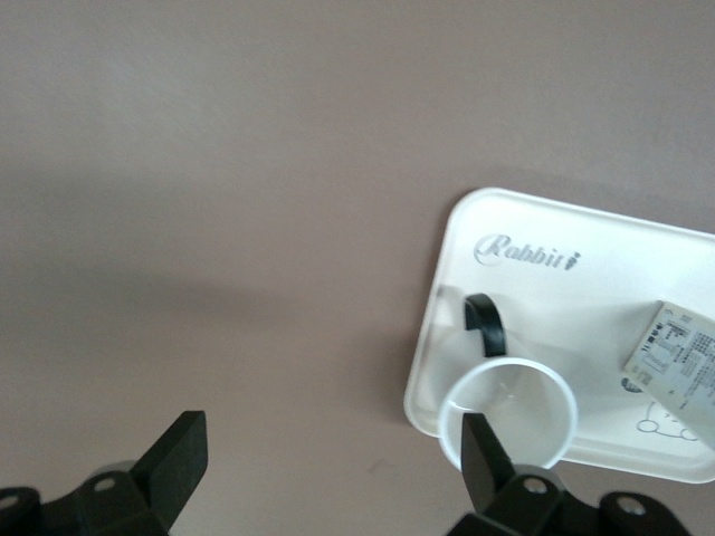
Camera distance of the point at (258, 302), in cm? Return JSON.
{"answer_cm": 36.8}
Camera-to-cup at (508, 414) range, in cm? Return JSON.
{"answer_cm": 37.7}
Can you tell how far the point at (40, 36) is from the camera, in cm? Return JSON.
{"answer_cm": 32.4}
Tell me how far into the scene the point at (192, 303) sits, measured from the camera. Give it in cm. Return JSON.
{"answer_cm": 36.8}
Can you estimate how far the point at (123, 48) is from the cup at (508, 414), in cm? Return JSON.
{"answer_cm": 43.1}
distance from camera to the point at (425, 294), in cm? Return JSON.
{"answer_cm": 36.8}
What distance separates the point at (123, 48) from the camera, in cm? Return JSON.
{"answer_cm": 32.6}
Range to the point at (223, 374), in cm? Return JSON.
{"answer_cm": 38.1}
